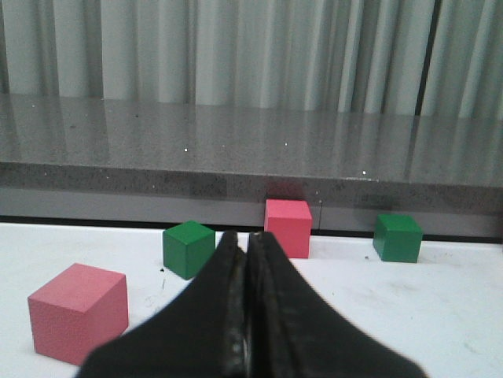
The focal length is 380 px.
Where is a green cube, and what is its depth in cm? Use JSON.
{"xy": [187, 242], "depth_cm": 46.0}
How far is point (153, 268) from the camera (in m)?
0.491
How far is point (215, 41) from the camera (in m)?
1.096
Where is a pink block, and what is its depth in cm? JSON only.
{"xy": [79, 309], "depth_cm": 32.3}
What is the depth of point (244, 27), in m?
1.143
